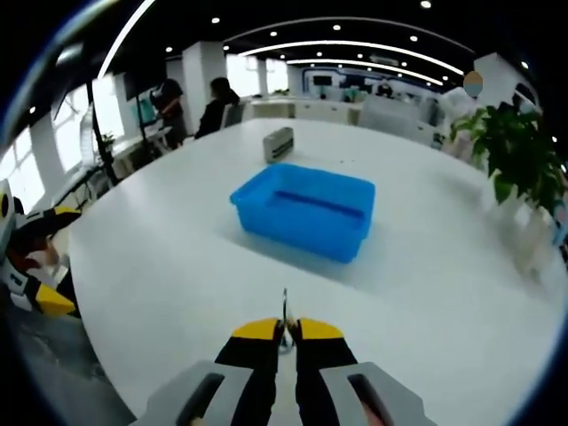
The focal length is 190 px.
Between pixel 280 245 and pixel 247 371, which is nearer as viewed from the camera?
pixel 247 371

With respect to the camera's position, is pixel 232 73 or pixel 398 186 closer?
pixel 398 186

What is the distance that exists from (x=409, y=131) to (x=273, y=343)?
1.60 metres

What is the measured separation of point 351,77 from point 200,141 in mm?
5341

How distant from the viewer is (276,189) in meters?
0.32

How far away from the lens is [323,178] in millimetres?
280

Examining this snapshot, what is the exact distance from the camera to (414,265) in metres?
0.20

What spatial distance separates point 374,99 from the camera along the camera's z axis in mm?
1094

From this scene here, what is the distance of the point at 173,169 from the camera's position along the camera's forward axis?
18.79 inches

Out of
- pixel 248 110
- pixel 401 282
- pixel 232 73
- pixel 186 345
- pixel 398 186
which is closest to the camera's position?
pixel 186 345

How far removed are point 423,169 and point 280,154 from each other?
428mm

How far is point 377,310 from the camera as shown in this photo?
163 mm

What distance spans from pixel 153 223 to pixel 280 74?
6.41 metres

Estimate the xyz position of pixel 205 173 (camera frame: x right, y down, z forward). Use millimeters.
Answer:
(-201, -132, 423)

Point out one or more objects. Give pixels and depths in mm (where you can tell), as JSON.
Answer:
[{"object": "tweezers", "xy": [284, 306]}, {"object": "container", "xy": [306, 209], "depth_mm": 287}]

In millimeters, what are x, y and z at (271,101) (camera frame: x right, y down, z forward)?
(-265, -2139, 2702)

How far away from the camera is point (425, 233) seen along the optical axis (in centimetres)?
23.9

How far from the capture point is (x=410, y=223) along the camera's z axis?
0.26m
